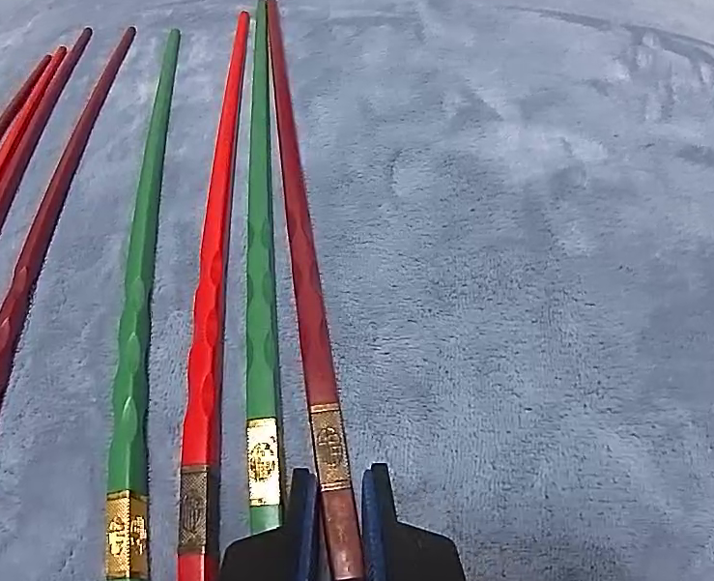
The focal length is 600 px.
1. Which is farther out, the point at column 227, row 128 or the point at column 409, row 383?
point at column 227, row 128
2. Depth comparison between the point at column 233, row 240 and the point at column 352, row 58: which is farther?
point at column 352, row 58
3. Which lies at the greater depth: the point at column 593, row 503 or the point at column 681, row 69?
point at column 681, row 69
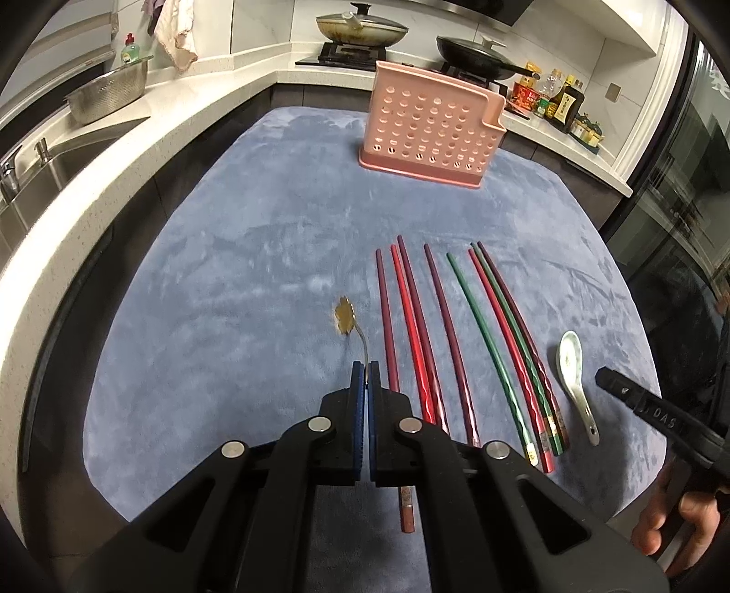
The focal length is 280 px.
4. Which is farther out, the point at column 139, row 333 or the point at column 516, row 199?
point at column 516, row 199
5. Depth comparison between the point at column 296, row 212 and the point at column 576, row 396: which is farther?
point at column 296, row 212
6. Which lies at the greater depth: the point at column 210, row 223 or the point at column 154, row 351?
point at column 210, row 223
